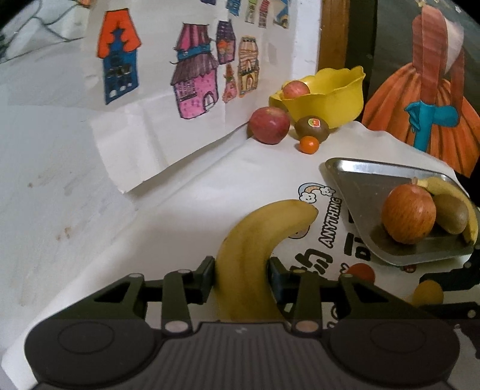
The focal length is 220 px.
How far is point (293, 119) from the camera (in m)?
0.474
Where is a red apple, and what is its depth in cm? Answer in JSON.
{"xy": [269, 124], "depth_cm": 34.0}
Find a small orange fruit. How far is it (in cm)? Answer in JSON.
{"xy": [309, 145], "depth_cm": 34.2}
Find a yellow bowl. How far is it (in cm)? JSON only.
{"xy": [335, 96], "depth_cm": 34.2}
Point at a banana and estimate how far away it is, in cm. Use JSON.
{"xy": [242, 290], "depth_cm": 12.3}
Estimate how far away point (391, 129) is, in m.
0.682
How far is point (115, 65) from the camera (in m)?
0.127
